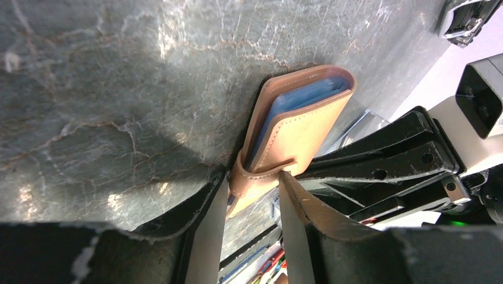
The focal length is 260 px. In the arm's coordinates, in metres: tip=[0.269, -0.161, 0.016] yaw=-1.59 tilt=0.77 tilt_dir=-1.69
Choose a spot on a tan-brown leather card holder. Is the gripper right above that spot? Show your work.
Tan-brown leather card holder: at (299, 126)
Going straight down, the gripper lands at: (252, 174)
Gap right in the image ≈ 0.024 m
Gap up in the image ≈ 0.031 m
Image right, in the arm's axes = (cos(yaw), sin(yaw)) = (cos(-1.59), sin(-1.59)) = (-0.019, -1.000)
Image up, in the arm's axes = (-sin(yaw), cos(yaw)) = (1.000, -0.019)
Move = gap right × image right + gap up × image up = 0.024 × (-0.019, -1.000) + 0.031 × (1.000, -0.019) = (0.031, -0.025) m
Goal = tip + move = (0.269, -0.161) + (0.031, -0.025) = (0.300, -0.186) m
Distance to move = √(0.031² + (-0.025)²) = 0.040 m
Lined up (within 0.02 m)? 0.040 ≥ 0.02, so no
